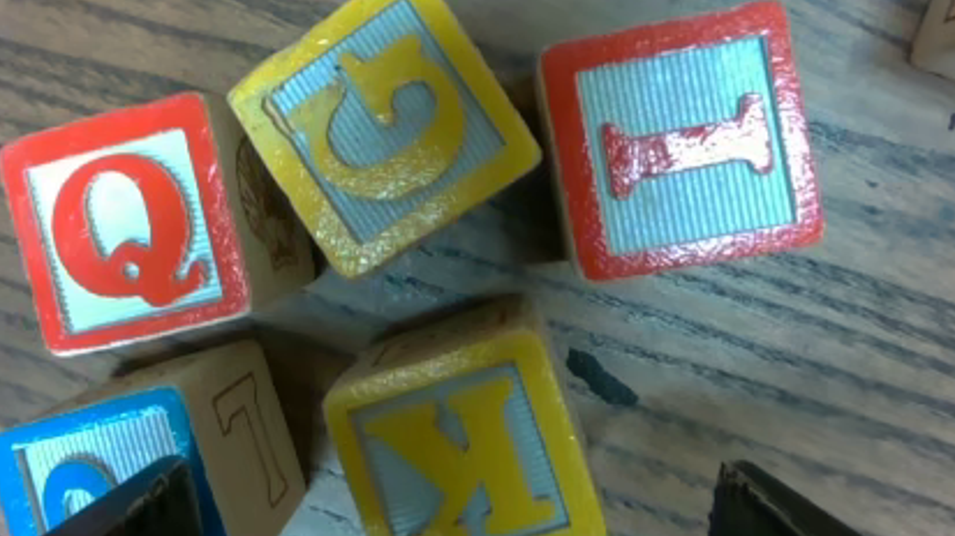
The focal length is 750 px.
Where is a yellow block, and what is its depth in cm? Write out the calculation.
Position in the image: (378, 114)
Opposite edges: (318, 26), (447, 223)
Size in pixels = sqrt((447 - 318)^2 + (223 - 26)^2) = 235 px
Actual size: about 2.9 cm
Depth = focal length * actual size / size in pixels = 750 * 2.9 / 235 = 9.3 cm
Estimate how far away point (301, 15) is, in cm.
12.3
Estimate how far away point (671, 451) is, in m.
0.122
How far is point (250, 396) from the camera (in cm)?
11.6
